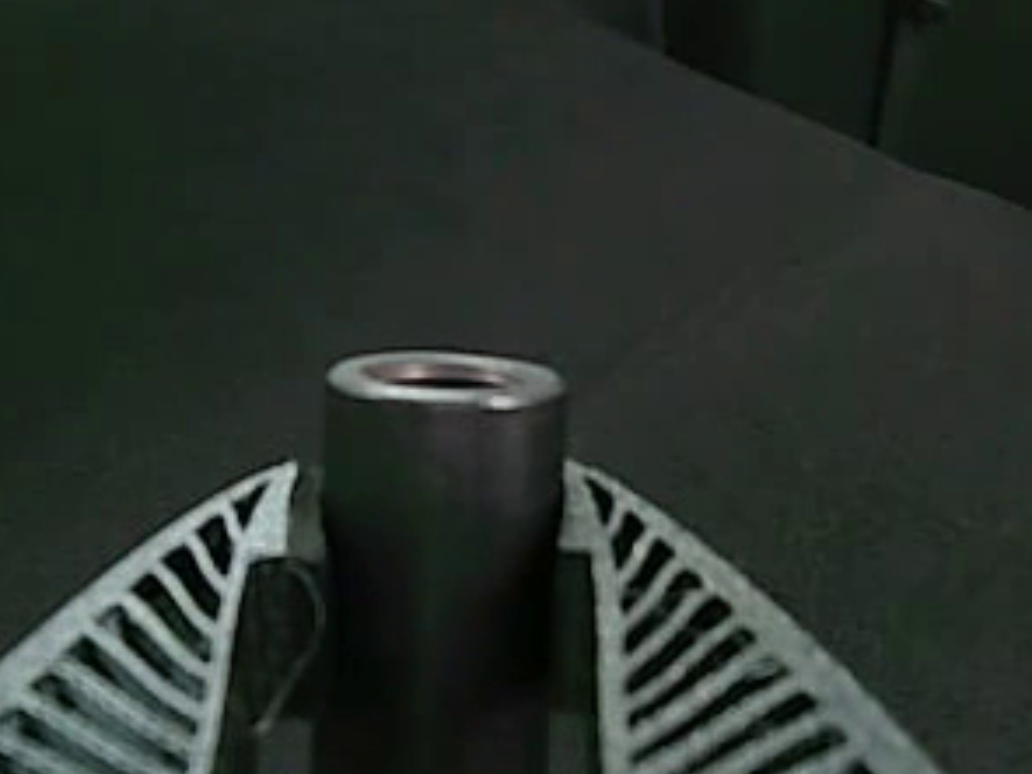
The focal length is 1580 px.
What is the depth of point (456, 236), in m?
0.427
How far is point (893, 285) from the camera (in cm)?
43.2
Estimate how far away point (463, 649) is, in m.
0.128
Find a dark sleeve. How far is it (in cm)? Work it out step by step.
Position in the image: (435, 618)
Edges: (326, 601), (554, 608)
Size in pixels = sqrt((554 - 326)^2 + (608 - 601)^2) = 228 px
True size: about 1.9 cm
Depth = focal length * true size / size in pixels = 1580 * 1.9 / 228 = 13.2 cm
